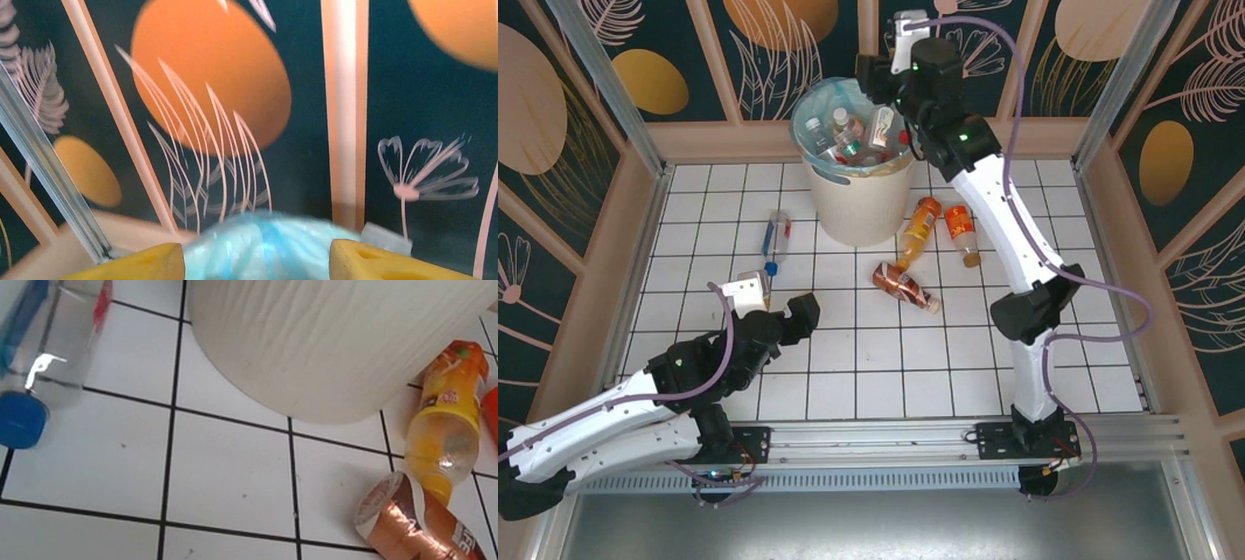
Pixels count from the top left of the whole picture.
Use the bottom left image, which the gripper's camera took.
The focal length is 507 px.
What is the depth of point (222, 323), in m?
0.398
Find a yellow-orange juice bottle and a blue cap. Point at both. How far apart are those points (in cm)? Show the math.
Yellow-orange juice bottle: at (446, 418), depth ≈ 44.4 cm
Blue cap: at (17, 421), depth ≈ 29.3 cm
Gap across the image ≈ 29.4 cm
Depth gap = 44.4 - 29.3 = 15.1 cm
Total distance = √(gap across the image² + depth gap²) = √(29.4² + 15.1²) = 33.1 cm
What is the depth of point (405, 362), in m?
0.390
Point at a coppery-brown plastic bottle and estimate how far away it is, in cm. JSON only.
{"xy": [442, 559], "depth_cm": 35.9}
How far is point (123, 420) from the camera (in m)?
0.368
